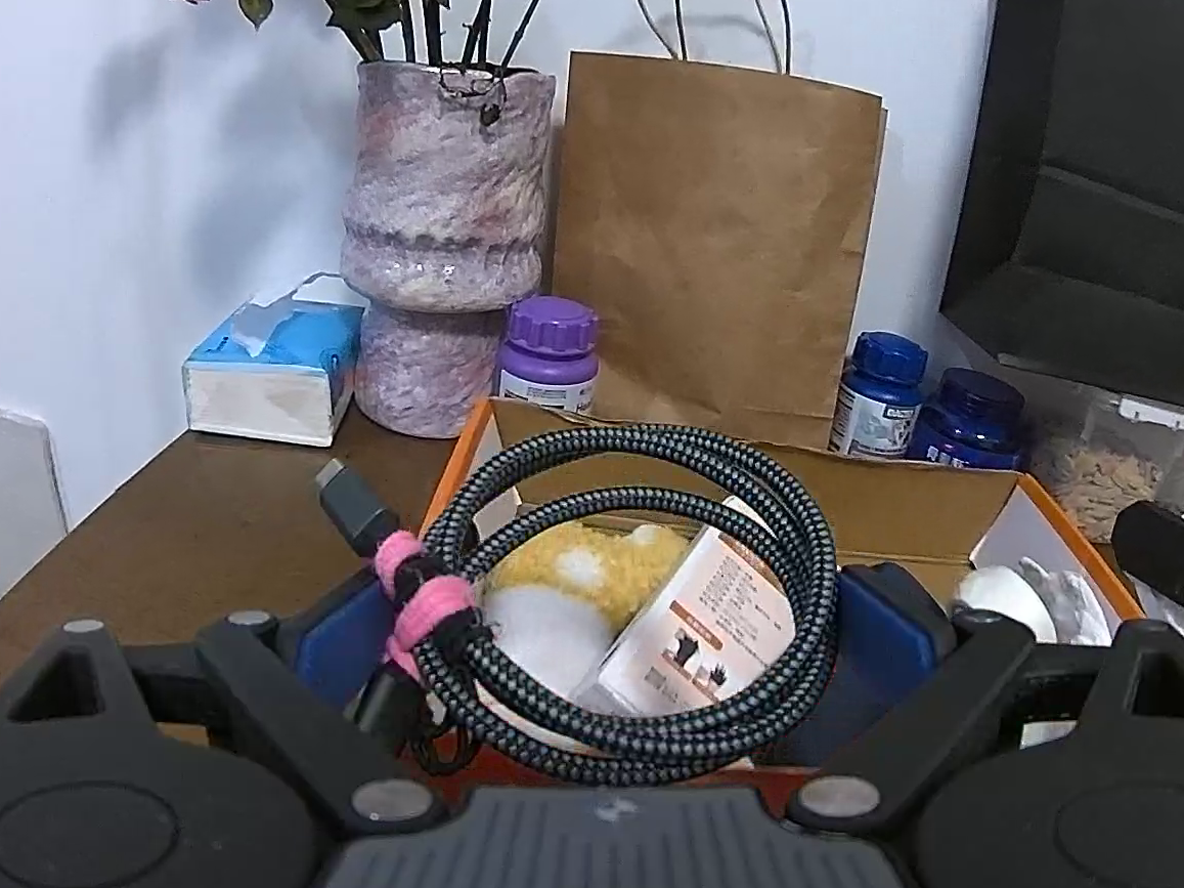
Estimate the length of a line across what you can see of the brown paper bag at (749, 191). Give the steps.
True span: about 20.8 cm
Endpoints: (560, 163), (870, 210)
Span in the image = sqrt((870 - 560)^2 + (210 - 163)^2) = 314 px
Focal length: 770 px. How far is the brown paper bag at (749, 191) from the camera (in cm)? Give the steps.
Distance = focal length * true span / span in the image = 770 * 20.8 / 314 = 51.0 cm
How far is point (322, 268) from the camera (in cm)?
59.3
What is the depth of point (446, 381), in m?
0.492
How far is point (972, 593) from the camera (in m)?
0.291
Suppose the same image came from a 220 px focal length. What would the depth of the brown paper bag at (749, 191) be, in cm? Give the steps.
Distance = focal length * true span / span in the image = 220 * 20.8 / 314 = 14.6 cm
